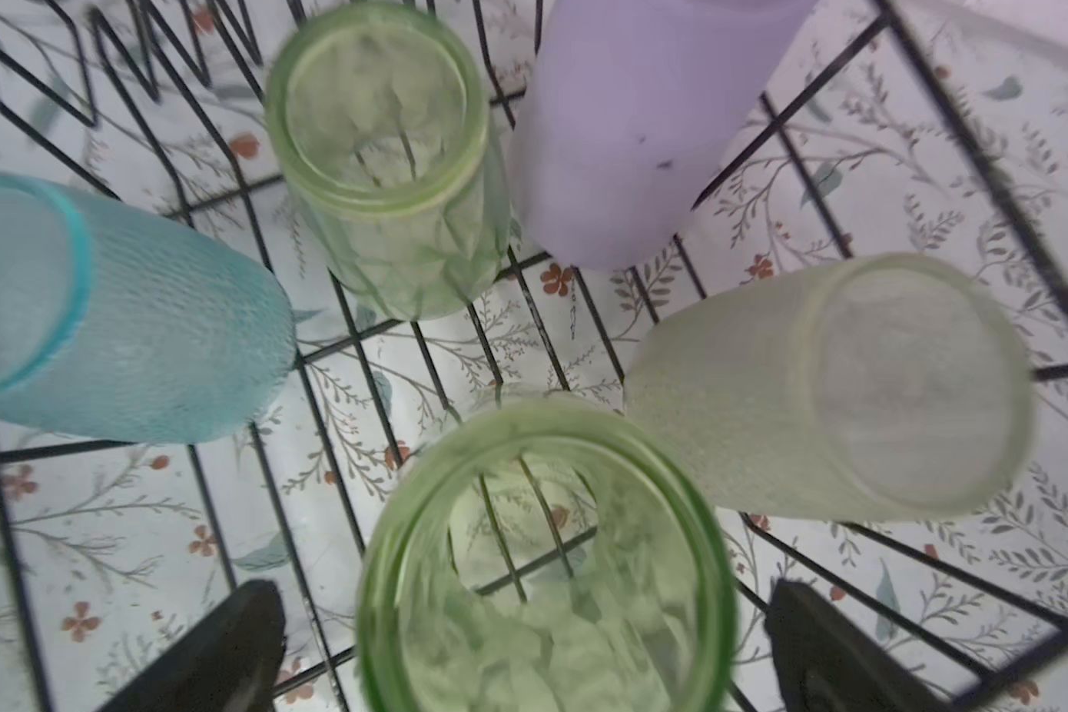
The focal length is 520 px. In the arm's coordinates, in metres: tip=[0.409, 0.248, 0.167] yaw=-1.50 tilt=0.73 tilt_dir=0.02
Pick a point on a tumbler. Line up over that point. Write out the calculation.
Tumbler: at (38, 305)
Going straight down, the gripper lands at: (509, 524)
Gap right in the image ≈ -0.114 m
Gap up in the image ≈ 0.059 m
Image right, in the arm's axes = (cos(yaw), sin(yaw)) = (cos(-1.50), sin(-1.50)) = (0.071, -0.997)
Image up, in the arm's axes = (-sin(yaw), cos(yaw)) = (0.997, 0.071)
Move = gap right * image right + gap up * image up = -0.114 * (0.071, -0.997) + 0.059 * (0.997, 0.071) = (0.051, 0.118) m
New position = tip + move = (0.409, 0.248) + (0.051, 0.118) = (0.460, 0.366) m
Distance to move = sqrt(0.051^2 + 0.118^2) = 0.129 m
Lined up before the move (within 0.02 m)? 0.129 >= 0.02, so no
